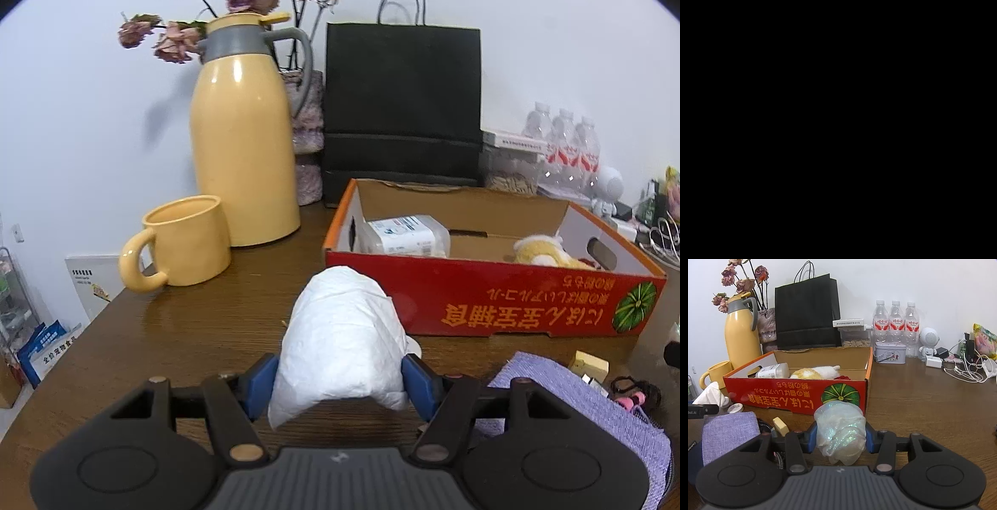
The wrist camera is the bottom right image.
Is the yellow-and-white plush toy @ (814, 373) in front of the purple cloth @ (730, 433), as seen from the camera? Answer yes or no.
No
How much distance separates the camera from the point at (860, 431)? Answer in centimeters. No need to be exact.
About 12 centimeters
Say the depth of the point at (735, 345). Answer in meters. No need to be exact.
About 0.41 meters
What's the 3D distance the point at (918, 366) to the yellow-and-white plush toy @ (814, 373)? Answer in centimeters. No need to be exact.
About 36 centimeters
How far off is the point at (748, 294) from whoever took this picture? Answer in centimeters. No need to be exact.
About 37 centimeters
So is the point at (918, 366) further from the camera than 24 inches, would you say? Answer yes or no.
No
